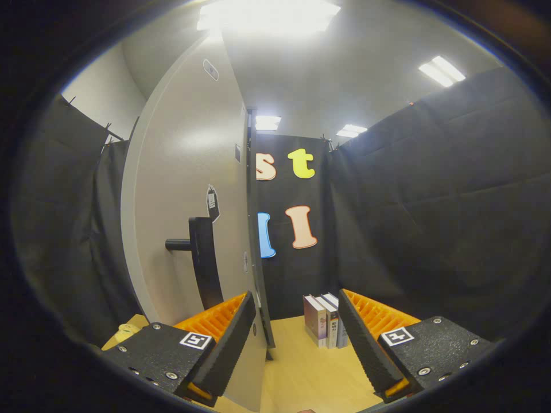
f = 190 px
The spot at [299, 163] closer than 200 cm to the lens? Yes.
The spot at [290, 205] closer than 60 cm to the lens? No.
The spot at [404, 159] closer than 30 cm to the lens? No.
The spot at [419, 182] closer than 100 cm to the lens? Yes.
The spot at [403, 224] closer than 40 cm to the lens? No.
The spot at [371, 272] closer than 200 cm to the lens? Yes.
